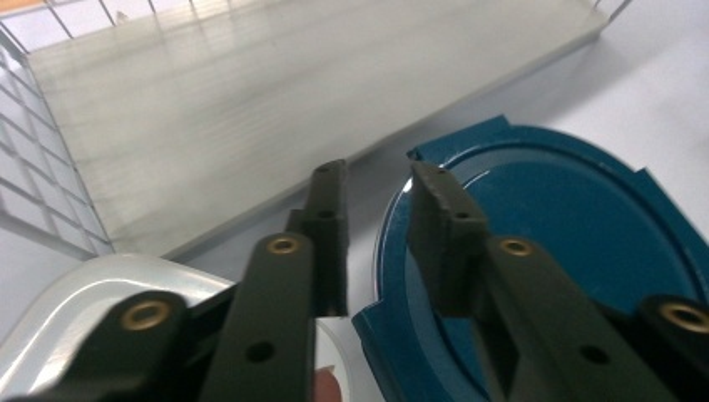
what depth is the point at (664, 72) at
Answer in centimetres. 30.4
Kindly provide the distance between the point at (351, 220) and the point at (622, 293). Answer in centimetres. 13.2
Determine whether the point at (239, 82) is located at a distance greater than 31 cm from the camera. no
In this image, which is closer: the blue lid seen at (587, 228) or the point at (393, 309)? point at (393, 309)
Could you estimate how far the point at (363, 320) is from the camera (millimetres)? 128
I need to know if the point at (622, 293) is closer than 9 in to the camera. yes
